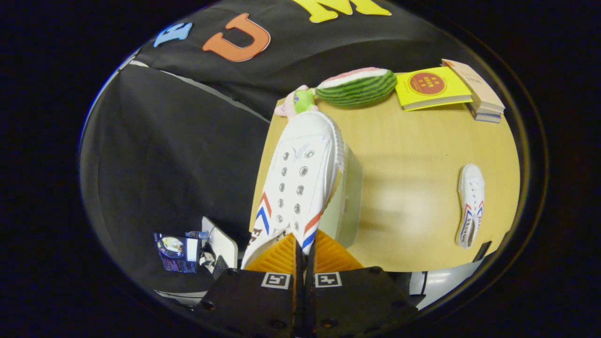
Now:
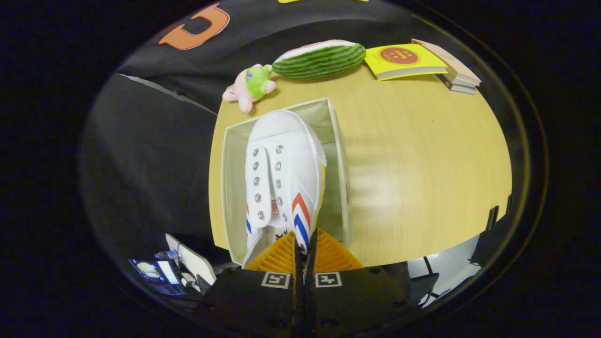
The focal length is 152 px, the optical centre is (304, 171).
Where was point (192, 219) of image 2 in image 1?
[231, 207]
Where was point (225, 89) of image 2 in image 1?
[276, 102]
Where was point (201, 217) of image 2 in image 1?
[240, 207]
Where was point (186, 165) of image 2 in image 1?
[236, 162]
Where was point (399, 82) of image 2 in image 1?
[424, 112]
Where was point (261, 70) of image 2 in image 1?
[306, 93]
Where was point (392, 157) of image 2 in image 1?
[399, 183]
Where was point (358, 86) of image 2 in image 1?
[386, 115]
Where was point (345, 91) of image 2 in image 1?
[375, 120]
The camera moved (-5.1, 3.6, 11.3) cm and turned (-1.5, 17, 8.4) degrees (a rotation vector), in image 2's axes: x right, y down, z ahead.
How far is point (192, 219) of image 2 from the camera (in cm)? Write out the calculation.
Same point in image 1: (231, 207)
Lens distortion: too large to triangulate
Depth by eye ≈ 75.9 cm
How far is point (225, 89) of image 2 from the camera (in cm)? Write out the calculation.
Same point in image 1: (276, 102)
Lens distortion: too large to triangulate
Depth by eye ≈ 60.7 cm
